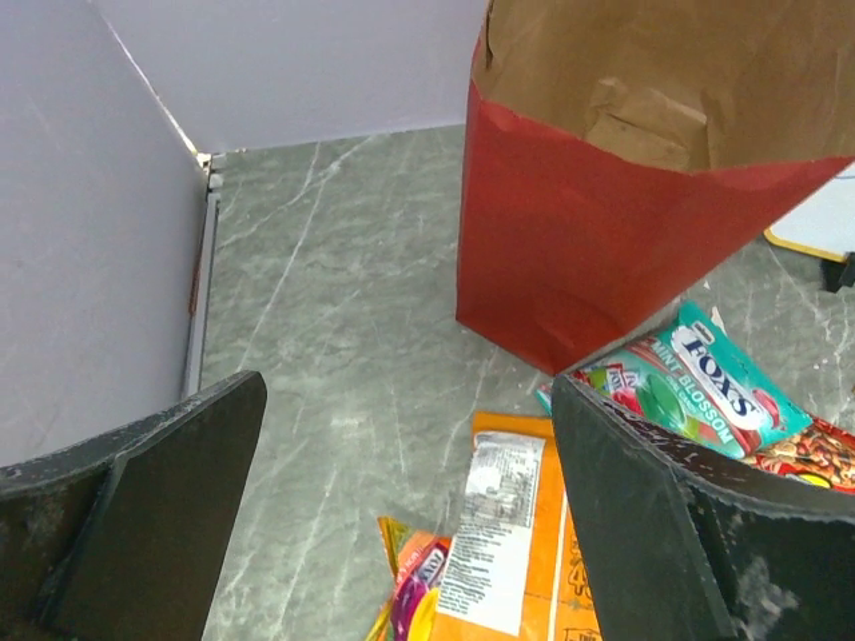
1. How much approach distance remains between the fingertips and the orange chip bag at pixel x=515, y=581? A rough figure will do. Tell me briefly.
2 cm from the fingertips.
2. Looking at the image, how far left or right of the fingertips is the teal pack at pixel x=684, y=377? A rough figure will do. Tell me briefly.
Around 21 cm right.
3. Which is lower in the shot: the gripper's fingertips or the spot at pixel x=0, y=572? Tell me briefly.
In the shot, the spot at pixel x=0, y=572 appears lower than the gripper's fingertips.
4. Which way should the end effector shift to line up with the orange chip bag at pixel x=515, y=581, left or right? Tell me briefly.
Looks like right.
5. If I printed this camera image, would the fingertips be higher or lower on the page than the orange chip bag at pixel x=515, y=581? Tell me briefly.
The fingertips are higher in the camera image.
